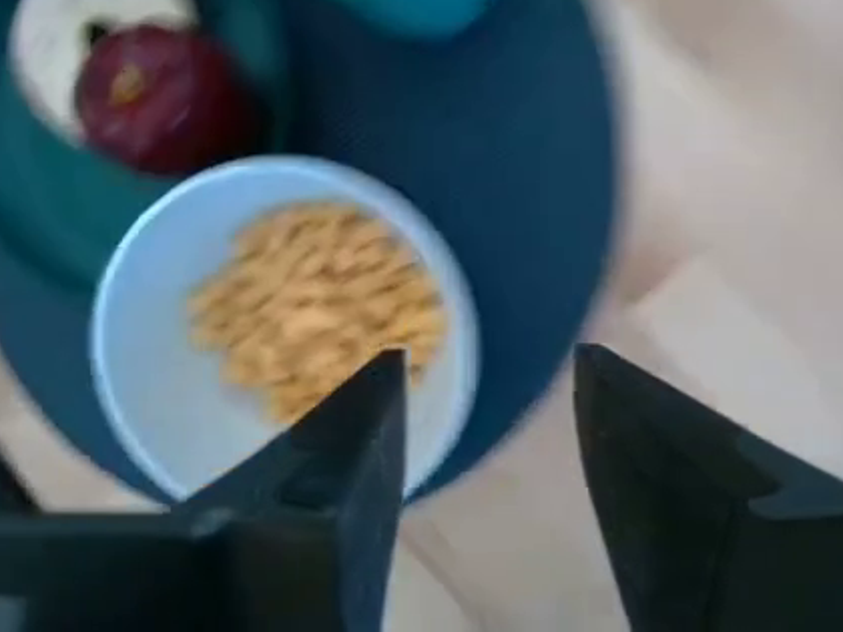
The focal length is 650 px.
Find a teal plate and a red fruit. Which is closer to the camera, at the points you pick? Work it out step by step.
Teal plate: pixel (63, 199), depth ≈ 37.6 cm
Red fruit: pixel (167, 103), depth ≈ 25.2 cm
Depths: 25.2 < 37.6
Answer: red fruit
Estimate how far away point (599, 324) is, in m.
0.309
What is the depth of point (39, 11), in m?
0.348
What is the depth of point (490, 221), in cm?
31.8
